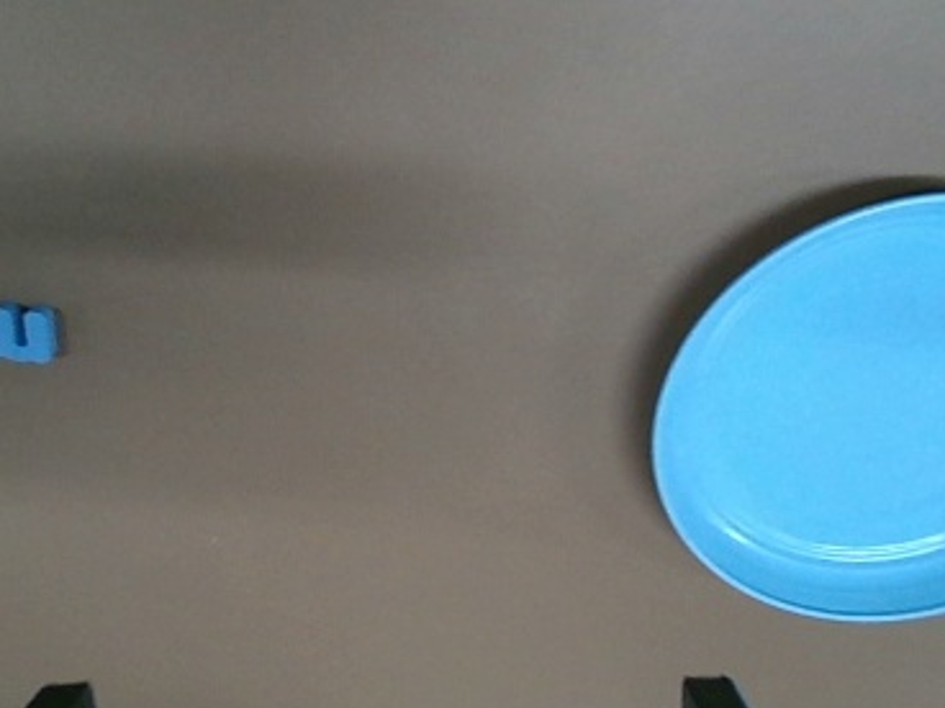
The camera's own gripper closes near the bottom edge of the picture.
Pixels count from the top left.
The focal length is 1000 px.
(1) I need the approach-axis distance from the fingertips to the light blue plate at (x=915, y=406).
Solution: Roughly 239 millimetres.
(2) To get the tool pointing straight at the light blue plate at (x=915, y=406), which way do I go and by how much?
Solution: Right: 199 millimetres and up: 2 millimetres.
